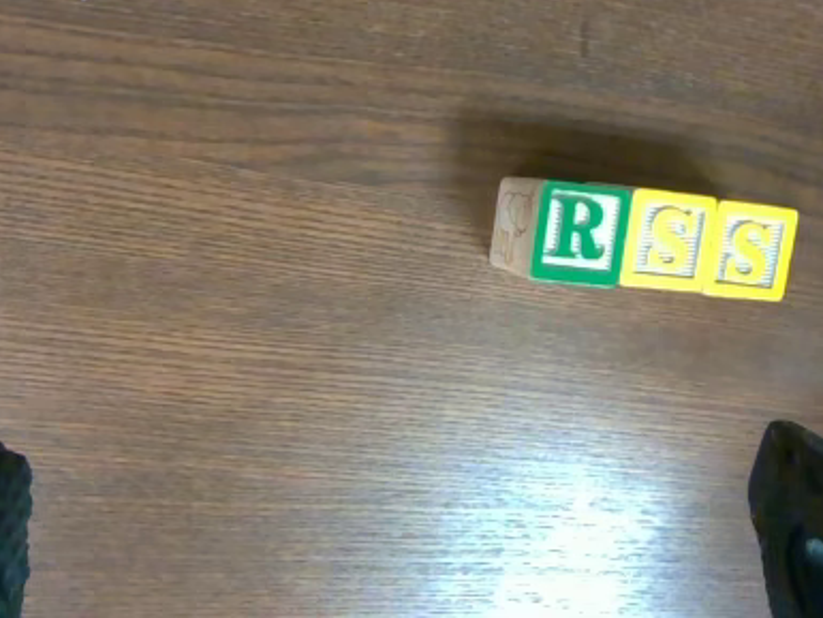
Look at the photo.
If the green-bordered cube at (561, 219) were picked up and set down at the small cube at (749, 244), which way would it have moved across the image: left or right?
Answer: right
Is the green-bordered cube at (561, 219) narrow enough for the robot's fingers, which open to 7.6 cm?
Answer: Yes.
